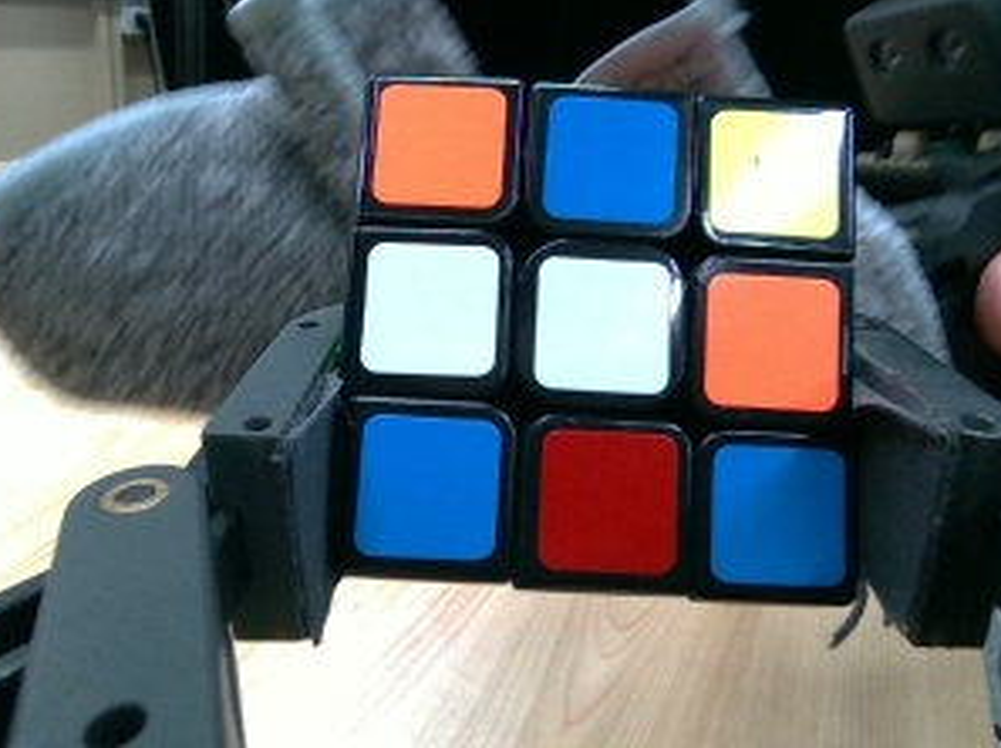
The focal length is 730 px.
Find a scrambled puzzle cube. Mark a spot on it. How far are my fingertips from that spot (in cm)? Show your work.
Where the fingertips would meet: at (566, 392), depth ≈ 11.4 cm
Scrambled puzzle cube: at (598, 348), depth ≈ 8.4 cm
Ahead = object depth - fingertip depth = 8.4 - 11.4 = -3.0 cm
Right of the fingertips ≈ 0.1 cm
Down from the fingertips ≈ -0.7 cm
Total distance = √(ahead² + right² + down²) = √((-3.0)² + 0.1² + (-0.7)²) = 3.1 cm
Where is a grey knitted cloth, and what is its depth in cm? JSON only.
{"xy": [146, 247], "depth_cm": 13.2}
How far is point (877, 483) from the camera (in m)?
0.08
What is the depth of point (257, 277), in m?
0.14
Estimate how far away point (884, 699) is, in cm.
25.6
